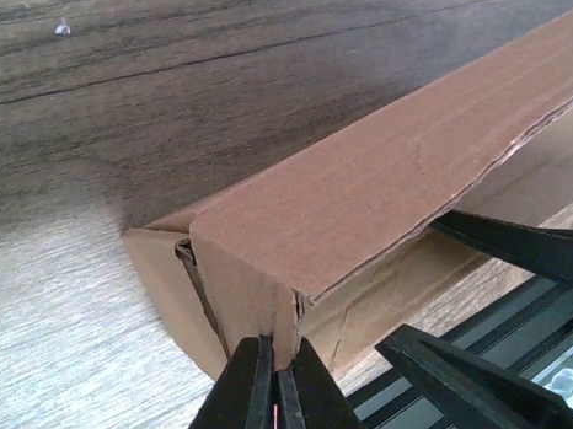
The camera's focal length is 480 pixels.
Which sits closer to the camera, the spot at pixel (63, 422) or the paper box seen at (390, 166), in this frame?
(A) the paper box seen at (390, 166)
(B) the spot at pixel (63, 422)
(A) the paper box seen at (390, 166)
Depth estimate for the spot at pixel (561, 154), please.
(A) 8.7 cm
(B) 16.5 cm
(B) 16.5 cm
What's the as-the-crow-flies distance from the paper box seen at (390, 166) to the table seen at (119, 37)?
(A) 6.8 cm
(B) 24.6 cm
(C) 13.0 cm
(C) 13.0 cm
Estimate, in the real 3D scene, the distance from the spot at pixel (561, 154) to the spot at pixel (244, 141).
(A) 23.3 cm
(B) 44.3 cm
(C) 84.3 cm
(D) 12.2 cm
(D) 12.2 cm
